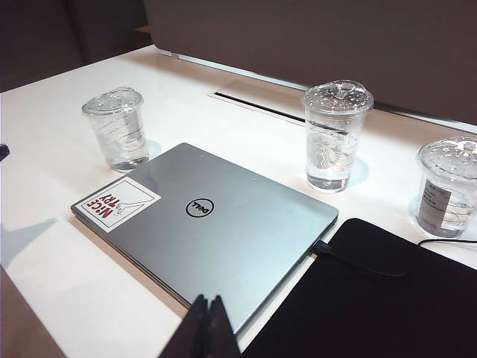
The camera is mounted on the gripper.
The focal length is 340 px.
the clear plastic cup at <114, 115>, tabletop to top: 12.5 centimetres
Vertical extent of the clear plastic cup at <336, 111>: 14.8 centimetres
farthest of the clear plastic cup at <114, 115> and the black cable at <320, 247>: The clear plastic cup
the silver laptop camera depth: 46.5 centimetres
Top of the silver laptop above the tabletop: 1.9 centimetres
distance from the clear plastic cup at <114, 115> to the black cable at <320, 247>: 36.5 centimetres
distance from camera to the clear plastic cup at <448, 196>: 39.7 centimetres
